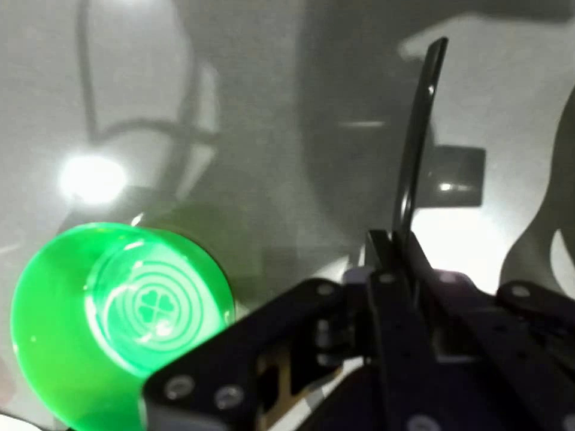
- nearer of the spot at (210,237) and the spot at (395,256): spot at (395,256)
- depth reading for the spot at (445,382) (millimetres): 80
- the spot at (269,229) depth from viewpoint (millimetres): 252
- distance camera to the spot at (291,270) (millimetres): 254
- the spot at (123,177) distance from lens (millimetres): 267
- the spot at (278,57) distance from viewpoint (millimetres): 234
